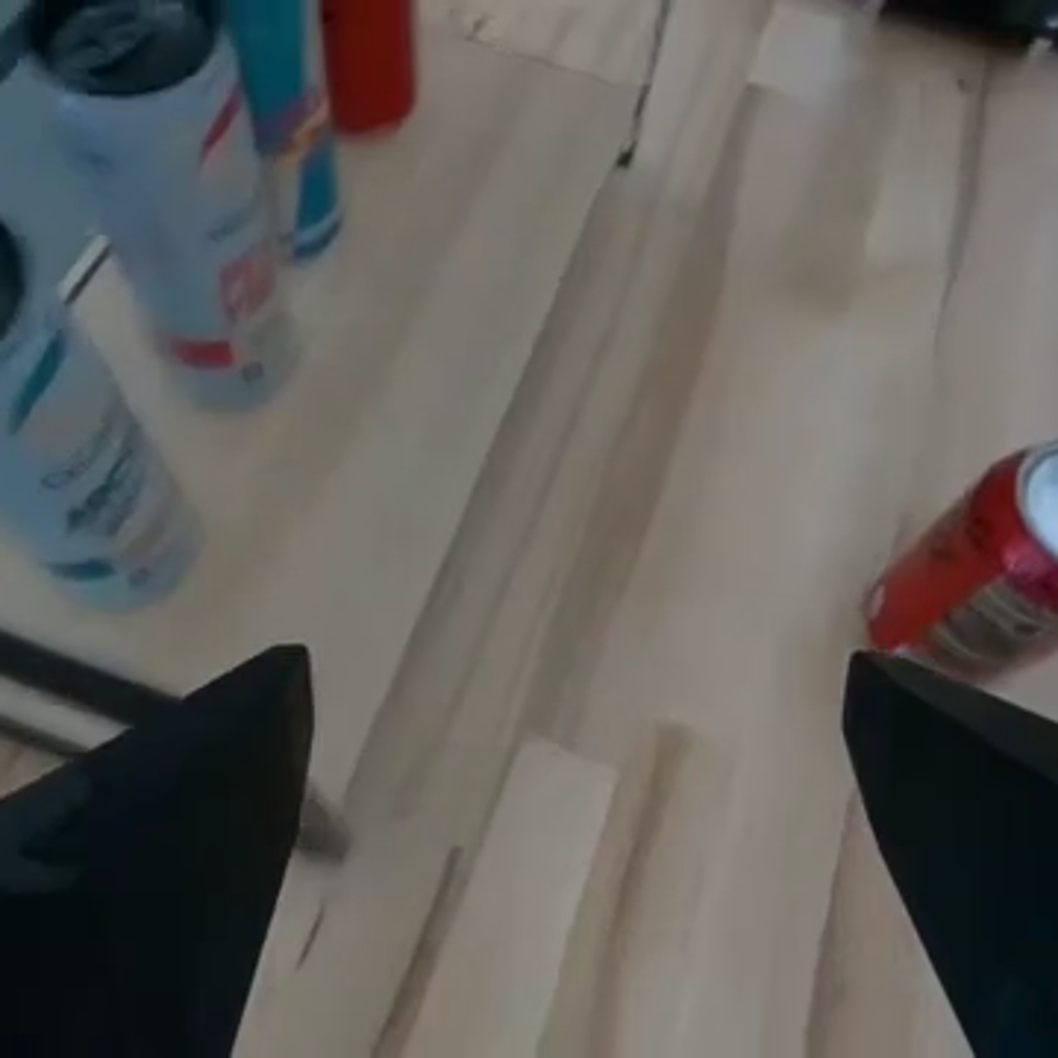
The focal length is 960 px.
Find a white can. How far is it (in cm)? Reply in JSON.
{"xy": [136, 57], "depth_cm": 26.5}
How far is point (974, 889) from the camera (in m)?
0.086
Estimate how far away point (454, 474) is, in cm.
39.1
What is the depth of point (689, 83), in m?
0.569
